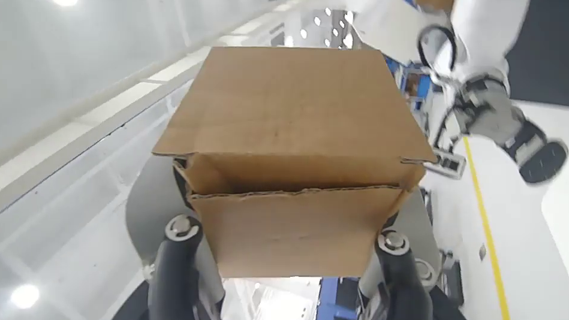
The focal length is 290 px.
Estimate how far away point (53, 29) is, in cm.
413.9
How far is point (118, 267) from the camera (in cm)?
521.2
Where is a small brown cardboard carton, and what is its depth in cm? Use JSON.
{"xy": [295, 153], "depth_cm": 8.2}
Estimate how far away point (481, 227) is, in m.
2.55
